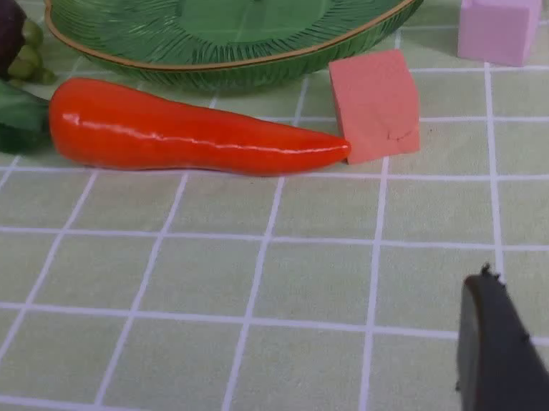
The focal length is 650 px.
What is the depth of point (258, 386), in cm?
23.6
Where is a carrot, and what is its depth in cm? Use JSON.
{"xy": [119, 129], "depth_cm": 30.7}
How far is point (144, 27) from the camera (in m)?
0.415
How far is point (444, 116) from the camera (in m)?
0.322
